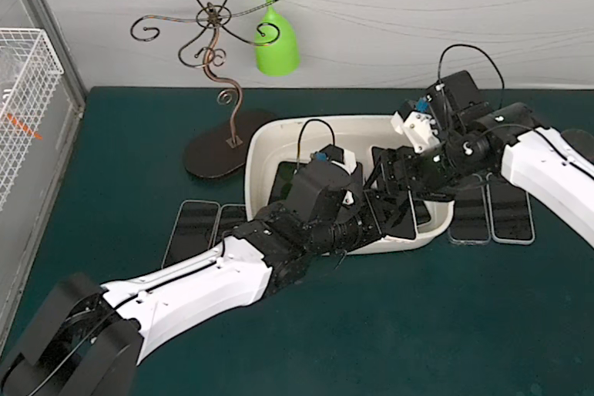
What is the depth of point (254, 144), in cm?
105.0
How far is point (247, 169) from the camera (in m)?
1.01
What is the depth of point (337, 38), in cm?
114.5
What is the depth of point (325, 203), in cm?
66.0
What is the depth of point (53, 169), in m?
1.17
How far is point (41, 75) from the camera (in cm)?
77.0
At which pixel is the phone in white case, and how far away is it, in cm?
(473, 227), 101.3 cm
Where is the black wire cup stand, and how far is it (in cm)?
(218, 15), 91.7 cm
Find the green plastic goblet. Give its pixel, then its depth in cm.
(277, 48), 101.2 cm
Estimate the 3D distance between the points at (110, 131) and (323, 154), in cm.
58.0
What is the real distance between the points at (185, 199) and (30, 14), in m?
0.46
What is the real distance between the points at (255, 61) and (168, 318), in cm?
62.0
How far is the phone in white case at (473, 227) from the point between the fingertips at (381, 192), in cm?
23.8
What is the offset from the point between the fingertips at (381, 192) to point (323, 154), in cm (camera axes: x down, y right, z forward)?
-6.0, -8.9, -7.7
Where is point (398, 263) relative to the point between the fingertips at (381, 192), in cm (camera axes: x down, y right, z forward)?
13.3, 4.0, 11.3
